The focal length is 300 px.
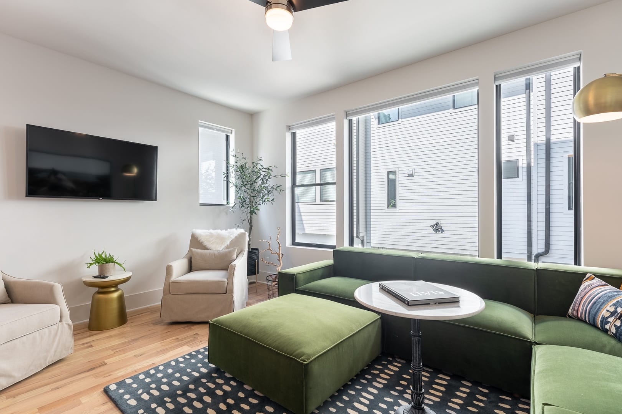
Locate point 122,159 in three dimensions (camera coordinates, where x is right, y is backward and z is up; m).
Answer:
(-2.08, -3.28, 0.53)

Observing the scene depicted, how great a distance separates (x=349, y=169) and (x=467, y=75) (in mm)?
1617

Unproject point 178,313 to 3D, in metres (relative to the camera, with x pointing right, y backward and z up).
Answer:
(-1.33, -2.96, -1.06)

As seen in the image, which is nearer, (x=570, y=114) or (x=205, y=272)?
(x=570, y=114)

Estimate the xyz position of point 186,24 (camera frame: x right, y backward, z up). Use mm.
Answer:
(-1035, -2466, 1520)

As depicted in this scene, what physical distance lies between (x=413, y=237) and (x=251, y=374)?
7.54ft

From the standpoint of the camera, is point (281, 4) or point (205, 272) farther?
point (205, 272)

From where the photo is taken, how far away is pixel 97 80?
3.16m

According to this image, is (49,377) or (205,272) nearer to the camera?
(49,377)

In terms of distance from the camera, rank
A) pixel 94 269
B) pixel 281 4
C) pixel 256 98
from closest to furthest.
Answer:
pixel 281 4 → pixel 94 269 → pixel 256 98

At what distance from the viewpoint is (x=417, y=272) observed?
263 centimetres

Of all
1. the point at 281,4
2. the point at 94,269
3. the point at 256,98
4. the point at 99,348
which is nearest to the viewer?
the point at 281,4

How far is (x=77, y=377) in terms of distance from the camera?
2007mm

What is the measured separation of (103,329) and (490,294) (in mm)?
3427

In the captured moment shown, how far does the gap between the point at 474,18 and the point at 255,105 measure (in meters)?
2.95

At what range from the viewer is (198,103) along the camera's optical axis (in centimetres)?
410

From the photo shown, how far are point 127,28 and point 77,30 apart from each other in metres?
0.44

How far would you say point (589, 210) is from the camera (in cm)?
232

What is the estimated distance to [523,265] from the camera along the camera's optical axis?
7.19 ft

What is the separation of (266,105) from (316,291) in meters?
3.00

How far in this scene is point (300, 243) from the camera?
14.4ft

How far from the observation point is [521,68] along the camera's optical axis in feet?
8.73

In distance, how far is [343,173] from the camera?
12.4ft
